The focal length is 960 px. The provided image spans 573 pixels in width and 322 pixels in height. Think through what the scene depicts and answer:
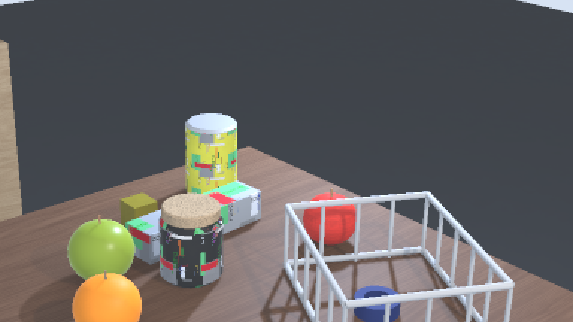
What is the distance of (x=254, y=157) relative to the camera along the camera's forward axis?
153.5cm

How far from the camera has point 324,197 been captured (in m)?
1.25

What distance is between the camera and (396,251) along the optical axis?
123.4cm

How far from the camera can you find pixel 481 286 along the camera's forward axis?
3.272 feet

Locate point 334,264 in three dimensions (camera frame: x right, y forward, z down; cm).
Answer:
(6.1, 121.5, 13.2)

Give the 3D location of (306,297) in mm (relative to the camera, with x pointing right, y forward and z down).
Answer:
(23, 1115, 159)

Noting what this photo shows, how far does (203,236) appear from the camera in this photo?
112.4 cm

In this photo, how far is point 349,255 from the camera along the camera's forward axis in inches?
48.01

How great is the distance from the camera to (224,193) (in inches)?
51.38

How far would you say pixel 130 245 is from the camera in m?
1.15

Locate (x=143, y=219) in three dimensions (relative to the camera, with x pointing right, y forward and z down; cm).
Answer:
(-18.1, 122.3, 7.5)

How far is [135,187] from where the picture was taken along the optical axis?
4.647 feet
